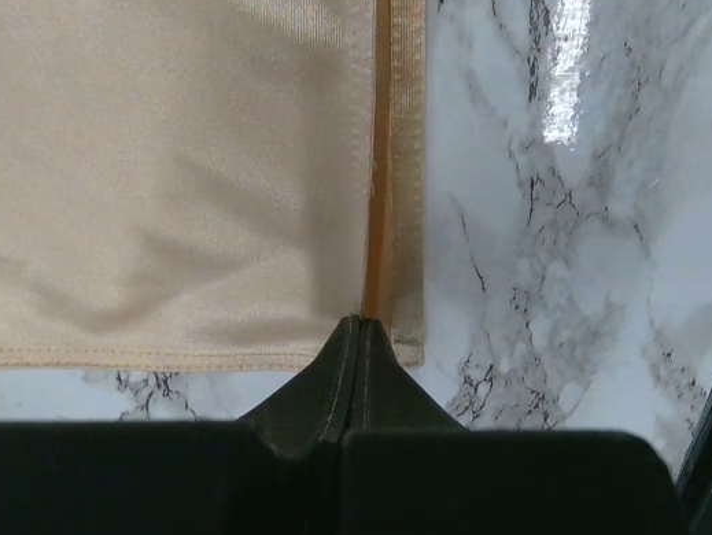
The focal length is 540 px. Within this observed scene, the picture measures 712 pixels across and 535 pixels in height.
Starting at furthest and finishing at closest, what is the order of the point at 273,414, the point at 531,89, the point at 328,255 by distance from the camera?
the point at 328,255
the point at 531,89
the point at 273,414

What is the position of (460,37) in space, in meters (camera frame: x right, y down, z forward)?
(0.024, -0.052, 0.119)

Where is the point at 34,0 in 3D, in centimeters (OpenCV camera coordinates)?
(-7.4, -6.1, 12.6)

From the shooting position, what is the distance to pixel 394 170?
0.14 meters

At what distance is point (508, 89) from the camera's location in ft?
0.41

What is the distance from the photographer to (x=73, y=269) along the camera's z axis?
16.4 centimetres

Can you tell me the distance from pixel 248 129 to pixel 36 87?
0.179ft

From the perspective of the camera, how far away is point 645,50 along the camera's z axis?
116 mm

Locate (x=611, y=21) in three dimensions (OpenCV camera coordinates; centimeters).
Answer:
(5.6, -5.4, 11.4)

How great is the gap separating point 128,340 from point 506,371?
124 mm

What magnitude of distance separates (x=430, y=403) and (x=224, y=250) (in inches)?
3.48

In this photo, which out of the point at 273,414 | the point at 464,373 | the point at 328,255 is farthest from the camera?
the point at 464,373

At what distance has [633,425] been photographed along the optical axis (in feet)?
0.58

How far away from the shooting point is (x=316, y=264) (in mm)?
154

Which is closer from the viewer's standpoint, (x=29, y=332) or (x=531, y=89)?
(x=531, y=89)

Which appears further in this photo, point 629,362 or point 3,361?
point 3,361

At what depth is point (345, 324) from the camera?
0.455 feet

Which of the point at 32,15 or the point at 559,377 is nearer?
the point at 32,15

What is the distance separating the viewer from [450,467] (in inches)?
1.24

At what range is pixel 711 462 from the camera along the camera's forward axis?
0.18 meters

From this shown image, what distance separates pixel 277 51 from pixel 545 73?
0.06m

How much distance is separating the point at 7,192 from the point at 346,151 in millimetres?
97

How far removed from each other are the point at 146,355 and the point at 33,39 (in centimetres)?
9.9
